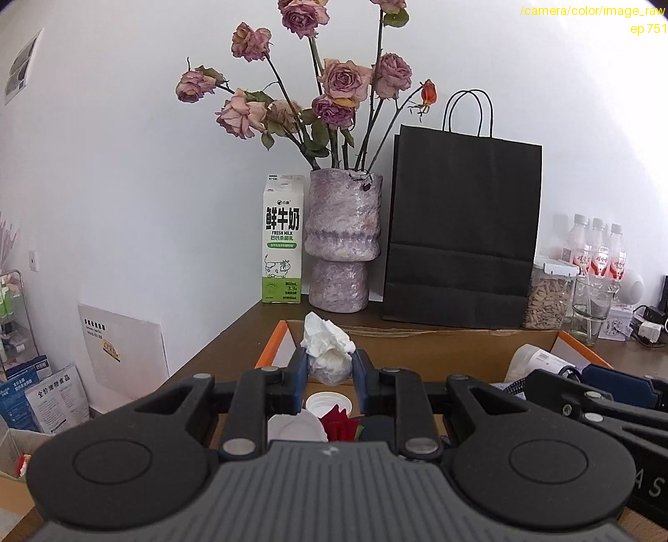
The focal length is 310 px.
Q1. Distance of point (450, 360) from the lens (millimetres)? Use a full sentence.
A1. Seen from the camera, point (450, 360) lies at a depth of 310 mm.

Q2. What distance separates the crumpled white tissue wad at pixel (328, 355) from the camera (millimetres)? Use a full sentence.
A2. The distance between the camera and the crumpled white tissue wad at pixel (328, 355) comes out to 136 mm.

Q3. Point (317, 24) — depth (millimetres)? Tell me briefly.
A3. The picture puts point (317, 24) at a depth of 310 mm.

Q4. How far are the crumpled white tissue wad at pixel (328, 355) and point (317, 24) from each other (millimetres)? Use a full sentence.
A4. As the crow flies, the crumpled white tissue wad at pixel (328, 355) to point (317, 24) is 410 mm.

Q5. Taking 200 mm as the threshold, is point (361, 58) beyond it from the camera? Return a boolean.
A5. true

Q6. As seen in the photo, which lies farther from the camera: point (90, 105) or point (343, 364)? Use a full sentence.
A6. Depth comparison of point (90, 105) and point (343, 364): the farther is point (90, 105).

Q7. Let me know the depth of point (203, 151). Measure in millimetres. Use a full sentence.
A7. From the viewpoint of this photo, point (203, 151) is 626 mm away.

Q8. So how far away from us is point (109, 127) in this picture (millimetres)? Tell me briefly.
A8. The picture puts point (109, 127) at a depth of 651 mm.

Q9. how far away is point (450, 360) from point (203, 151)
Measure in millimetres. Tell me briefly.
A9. Going straight from point (203, 151) to point (450, 360) covers 645 mm.

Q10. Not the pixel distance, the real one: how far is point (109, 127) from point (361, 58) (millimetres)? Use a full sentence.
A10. The direct distance between point (109, 127) and point (361, 58) works out to 715 mm.

